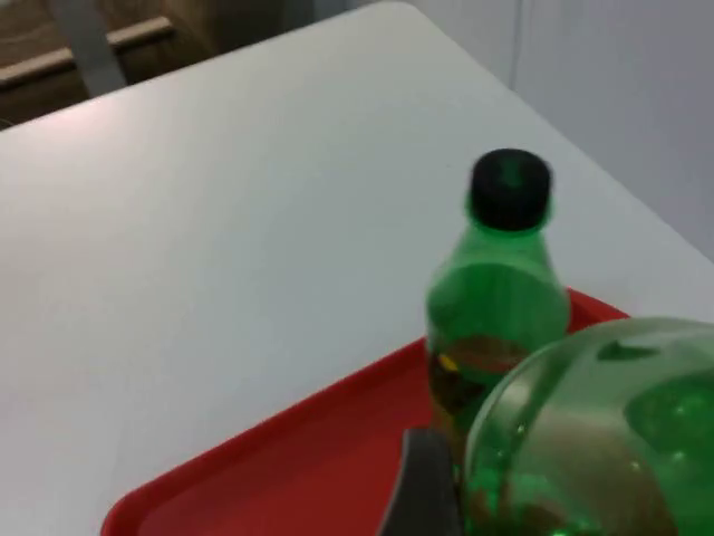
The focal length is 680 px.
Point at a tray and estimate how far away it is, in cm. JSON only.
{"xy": [314, 471], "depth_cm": 42.8}
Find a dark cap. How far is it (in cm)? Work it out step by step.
Location: (509, 194)
Opposite edges: (471, 184), (549, 195)
Apparent span = √((549 - 471)² + (195 - 184)²) = 79 px
Physical span ≈ 2.7 cm
Depth = focal length × physical span / apparent span = 680 × 2.7 / 79 = 23.2 cm
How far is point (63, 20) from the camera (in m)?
1.063
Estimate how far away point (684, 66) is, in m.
0.456
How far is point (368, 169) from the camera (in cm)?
60.6
